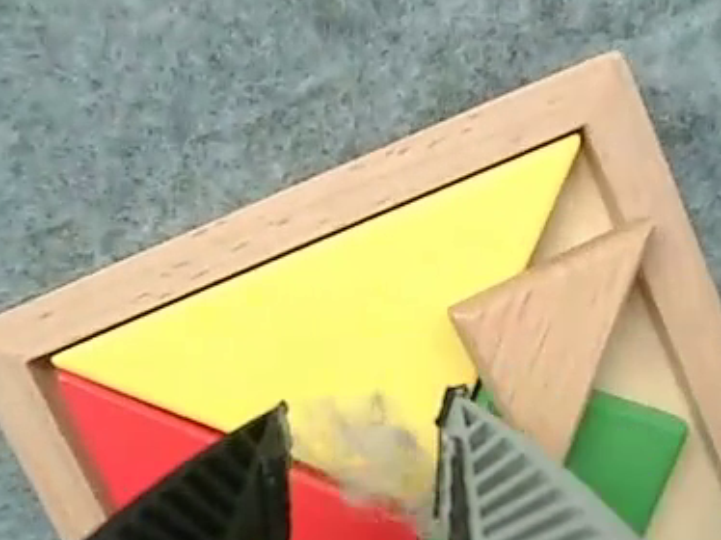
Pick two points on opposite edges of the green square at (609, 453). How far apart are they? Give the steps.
Actual size ≈ 1.7 cm
Endpoints: (574, 438), (668, 479)
Size in pixels = √((668 − 574)² + (479 − 438)²) = 103 px
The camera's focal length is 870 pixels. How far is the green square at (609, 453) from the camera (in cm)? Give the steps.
Distance = focal length × actual size / size in pixels = 870 × 1.7 / 103 = 14.4 cm
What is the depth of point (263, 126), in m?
0.150
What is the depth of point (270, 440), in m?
0.124
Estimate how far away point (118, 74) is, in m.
0.150
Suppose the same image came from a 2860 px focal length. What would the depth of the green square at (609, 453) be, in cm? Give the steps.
Distance = focal length × actual size / size in pixels = 2860 × 1.7 / 103 = 47.2 cm
